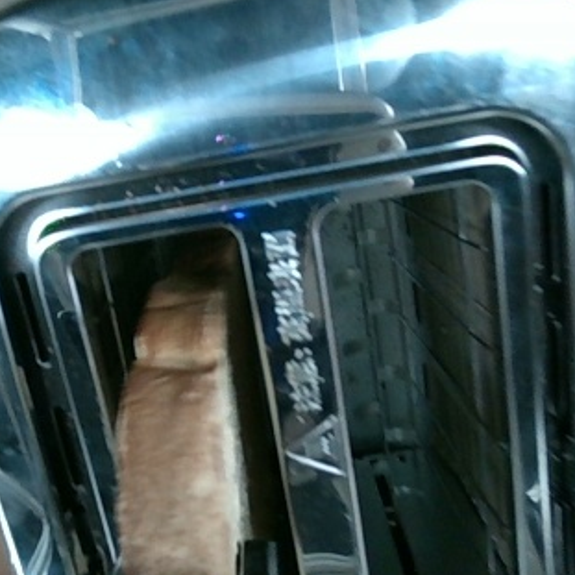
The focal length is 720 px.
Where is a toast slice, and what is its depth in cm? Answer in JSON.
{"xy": [183, 489], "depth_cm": 13.0}
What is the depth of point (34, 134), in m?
0.139
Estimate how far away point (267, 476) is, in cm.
16.3
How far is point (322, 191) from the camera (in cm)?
14.1
